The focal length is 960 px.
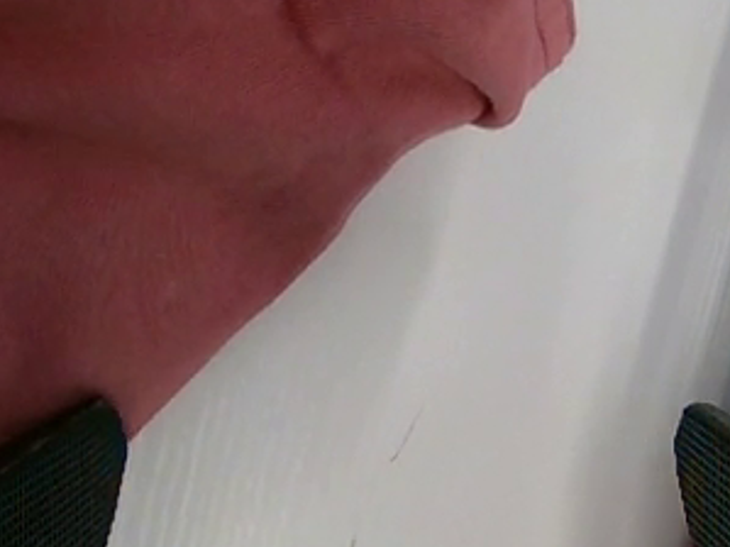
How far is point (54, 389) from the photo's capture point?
0.130 metres

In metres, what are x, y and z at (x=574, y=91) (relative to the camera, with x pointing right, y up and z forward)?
(0.049, 0.042, 0.223)

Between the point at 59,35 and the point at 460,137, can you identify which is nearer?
the point at 59,35

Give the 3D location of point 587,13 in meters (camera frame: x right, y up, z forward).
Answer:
(0.051, 0.060, 0.220)

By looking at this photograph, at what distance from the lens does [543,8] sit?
15.7 cm

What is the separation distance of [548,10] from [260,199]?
0.192 feet

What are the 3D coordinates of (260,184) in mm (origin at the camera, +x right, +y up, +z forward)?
(-15, 13, 142)

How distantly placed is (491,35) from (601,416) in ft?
0.483

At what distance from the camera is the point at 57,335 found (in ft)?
0.416

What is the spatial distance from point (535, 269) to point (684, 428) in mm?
90

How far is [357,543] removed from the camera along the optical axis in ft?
0.674

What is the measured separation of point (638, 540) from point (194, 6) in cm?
23.5

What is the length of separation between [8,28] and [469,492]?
0.155 m

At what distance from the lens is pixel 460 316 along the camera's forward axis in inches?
8.37

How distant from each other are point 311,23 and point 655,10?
131 mm

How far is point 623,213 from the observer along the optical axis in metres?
0.249

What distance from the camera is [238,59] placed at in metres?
0.134

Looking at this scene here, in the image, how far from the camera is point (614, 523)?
28.4 centimetres

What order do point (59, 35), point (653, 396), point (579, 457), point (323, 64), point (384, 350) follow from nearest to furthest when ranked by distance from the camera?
point (59, 35) → point (323, 64) → point (384, 350) → point (579, 457) → point (653, 396)

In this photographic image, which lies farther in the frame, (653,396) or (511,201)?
(653,396)

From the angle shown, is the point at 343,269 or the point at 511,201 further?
the point at 511,201

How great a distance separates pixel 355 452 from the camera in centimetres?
19.9

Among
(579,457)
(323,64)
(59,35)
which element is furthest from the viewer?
(579,457)
